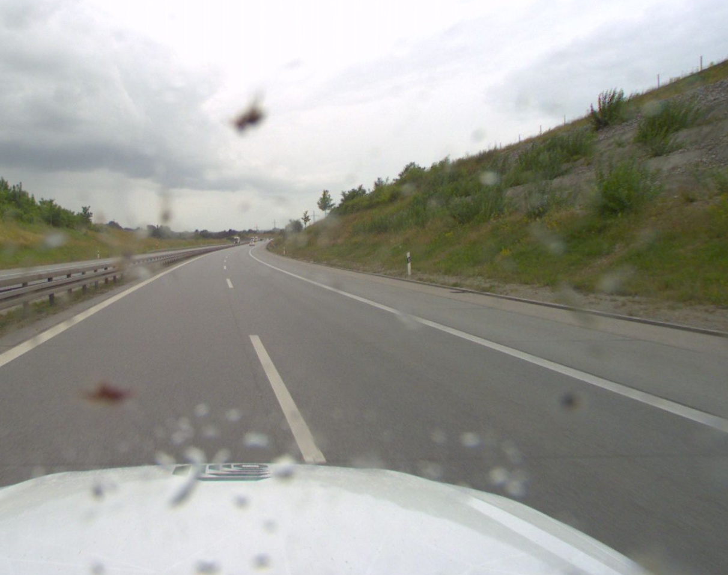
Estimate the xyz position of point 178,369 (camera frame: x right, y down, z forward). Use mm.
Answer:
(-2290, 1001, 6879)

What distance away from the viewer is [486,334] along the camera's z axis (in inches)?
424

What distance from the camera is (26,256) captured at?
53.5m

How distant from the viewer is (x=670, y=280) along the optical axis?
1537 centimetres

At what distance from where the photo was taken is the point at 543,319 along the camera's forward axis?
519 inches

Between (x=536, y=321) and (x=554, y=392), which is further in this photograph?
(x=536, y=321)

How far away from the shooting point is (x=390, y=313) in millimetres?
13763

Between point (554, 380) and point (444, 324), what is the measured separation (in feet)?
15.5

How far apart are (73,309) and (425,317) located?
8.16 meters

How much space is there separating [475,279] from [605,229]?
14.0ft

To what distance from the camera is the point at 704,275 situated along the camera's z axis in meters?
14.9

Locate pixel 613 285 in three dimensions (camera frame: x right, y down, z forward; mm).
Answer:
(5755, -140, 16411)

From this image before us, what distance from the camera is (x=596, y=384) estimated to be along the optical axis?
287 inches

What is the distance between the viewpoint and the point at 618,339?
420 inches

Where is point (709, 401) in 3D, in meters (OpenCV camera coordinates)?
(3.10, 1.03, 6.67)

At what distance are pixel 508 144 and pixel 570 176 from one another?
30666 mm

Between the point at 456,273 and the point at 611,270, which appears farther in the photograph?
the point at 456,273

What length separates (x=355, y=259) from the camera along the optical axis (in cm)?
4274

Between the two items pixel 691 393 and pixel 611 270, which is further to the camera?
pixel 611 270

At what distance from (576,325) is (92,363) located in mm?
8966

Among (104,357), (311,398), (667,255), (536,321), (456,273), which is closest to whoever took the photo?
(311,398)

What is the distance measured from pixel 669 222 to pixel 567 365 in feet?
41.3

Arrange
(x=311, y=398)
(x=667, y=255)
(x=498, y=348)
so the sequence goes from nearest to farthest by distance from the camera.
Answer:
(x=311, y=398) → (x=498, y=348) → (x=667, y=255)
